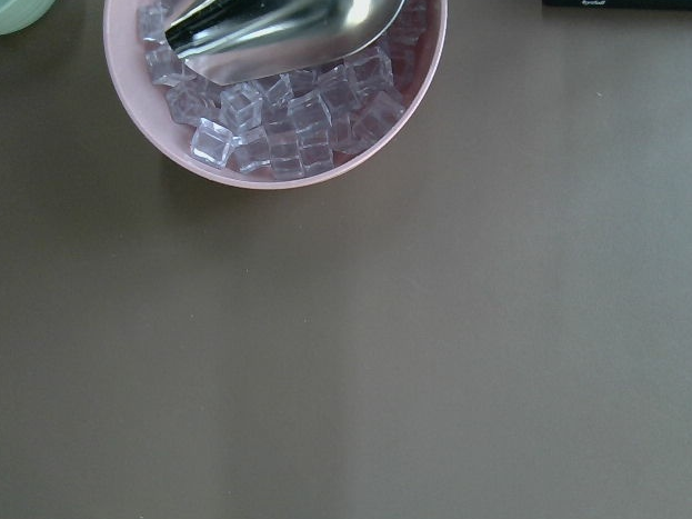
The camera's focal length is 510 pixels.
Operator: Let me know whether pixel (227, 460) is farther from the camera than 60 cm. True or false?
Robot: false
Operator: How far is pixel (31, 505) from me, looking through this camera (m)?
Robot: 0.399 m
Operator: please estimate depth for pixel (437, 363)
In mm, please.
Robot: 382 mm
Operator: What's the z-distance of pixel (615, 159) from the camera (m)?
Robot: 0.378 m
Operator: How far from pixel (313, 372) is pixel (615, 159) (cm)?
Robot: 27.5 cm
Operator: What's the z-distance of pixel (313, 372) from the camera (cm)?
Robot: 38.8 cm
